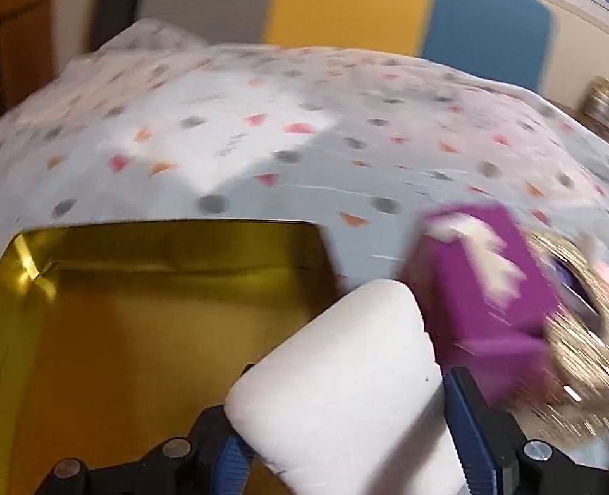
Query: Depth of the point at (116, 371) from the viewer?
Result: Roughly 9.9 inches from the viewpoint.
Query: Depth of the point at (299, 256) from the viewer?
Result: Roughly 13.5 inches from the viewpoint.
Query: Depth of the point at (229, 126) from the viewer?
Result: Roughly 20.4 inches from the viewpoint.
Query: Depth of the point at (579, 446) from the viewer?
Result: Roughly 9.2 inches from the viewpoint.
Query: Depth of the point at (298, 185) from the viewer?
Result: Roughly 18.1 inches from the viewpoint.
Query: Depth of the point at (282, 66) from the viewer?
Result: Roughly 31.3 inches from the viewpoint.
